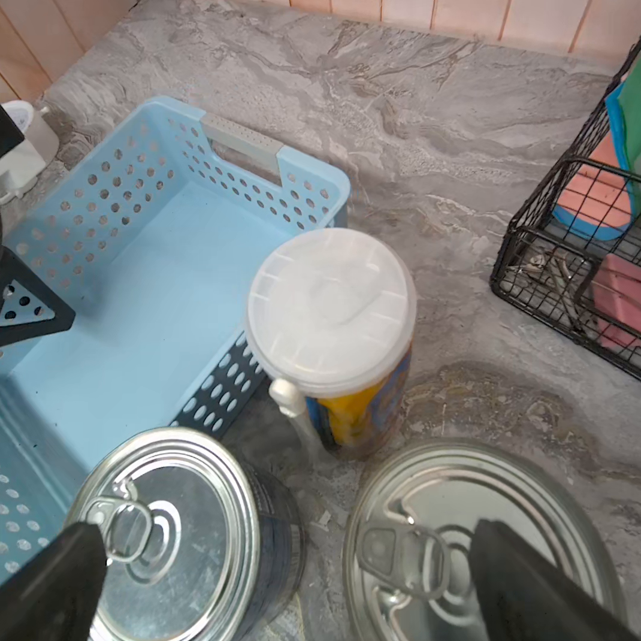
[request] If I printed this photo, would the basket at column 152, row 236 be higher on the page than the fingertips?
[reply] Yes.
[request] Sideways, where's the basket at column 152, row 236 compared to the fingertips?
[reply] Something like 14.1 centimetres left.
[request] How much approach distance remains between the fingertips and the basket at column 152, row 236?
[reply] The basket at column 152, row 236: 31.5 centimetres.
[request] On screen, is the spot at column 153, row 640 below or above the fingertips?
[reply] The spot at column 153, row 640 appears below the fingertips in the picture.
